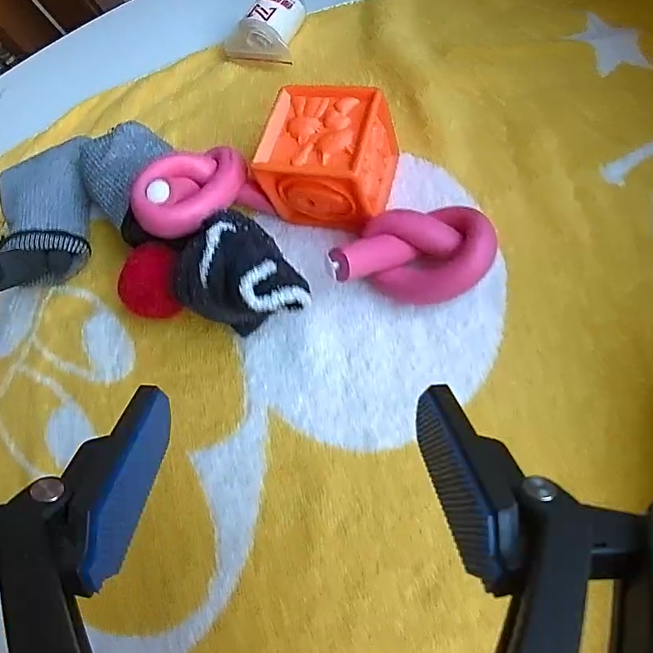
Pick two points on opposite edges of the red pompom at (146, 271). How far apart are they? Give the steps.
Actual size ≈ 3.8 cm
Opposite edges: (142, 244), (153, 319)
Apparent size = √((153 − 142)² + (319 − 244)²) = 76 px
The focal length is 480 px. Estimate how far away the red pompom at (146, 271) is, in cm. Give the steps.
Depth = focal length × actual size / apparent size = 480 × 3.8 / 76 = 24.0 cm
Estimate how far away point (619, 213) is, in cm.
19.3
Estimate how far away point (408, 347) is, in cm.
20.5
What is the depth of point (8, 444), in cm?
25.3
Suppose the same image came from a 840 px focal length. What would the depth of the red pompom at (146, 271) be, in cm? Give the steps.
Depth = focal length × actual size / apparent size = 840 × 3.8 / 76 = 42.0 cm
